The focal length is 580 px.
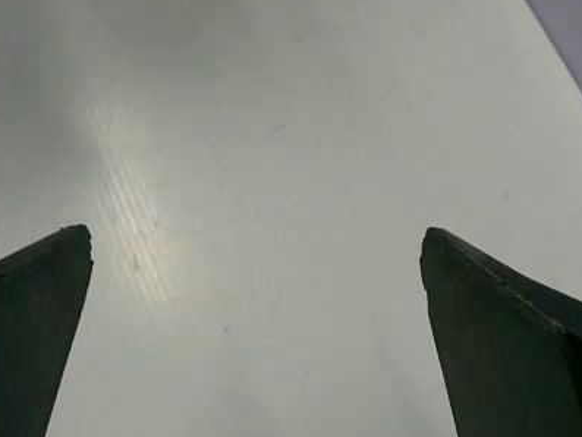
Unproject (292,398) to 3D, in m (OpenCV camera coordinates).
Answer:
(0.001, 0.121, 0.402)

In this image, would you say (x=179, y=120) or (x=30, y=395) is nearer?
(x=30, y=395)

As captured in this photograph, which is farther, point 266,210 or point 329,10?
point 329,10

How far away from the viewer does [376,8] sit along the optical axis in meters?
0.52

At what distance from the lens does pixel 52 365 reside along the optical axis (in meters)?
0.13

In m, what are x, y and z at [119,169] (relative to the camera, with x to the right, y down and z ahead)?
(-0.124, -0.036, 0.410)

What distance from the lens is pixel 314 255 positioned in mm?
435

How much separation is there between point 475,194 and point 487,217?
22 millimetres

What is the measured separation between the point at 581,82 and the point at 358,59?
0.778 feet

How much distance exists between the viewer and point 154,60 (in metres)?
0.44

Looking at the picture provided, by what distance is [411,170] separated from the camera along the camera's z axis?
0.48 meters

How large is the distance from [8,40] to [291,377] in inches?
12.61

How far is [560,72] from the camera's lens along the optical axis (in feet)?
1.85

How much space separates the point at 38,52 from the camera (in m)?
0.42

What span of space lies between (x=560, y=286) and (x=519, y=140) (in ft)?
0.44

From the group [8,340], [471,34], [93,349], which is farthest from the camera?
[471,34]

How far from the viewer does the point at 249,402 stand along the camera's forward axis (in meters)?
0.39

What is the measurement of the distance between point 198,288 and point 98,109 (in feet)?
0.50

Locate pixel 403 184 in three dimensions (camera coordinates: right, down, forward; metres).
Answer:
(0.092, -0.029, 0.475)

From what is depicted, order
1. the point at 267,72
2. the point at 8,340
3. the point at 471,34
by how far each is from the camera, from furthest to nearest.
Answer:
the point at 471,34, the point at 267,72, the point at 8,340

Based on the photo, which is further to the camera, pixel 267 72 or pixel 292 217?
pixel 267 72

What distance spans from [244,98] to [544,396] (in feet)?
1.30

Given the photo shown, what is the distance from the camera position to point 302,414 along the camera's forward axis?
40.1 centimetres
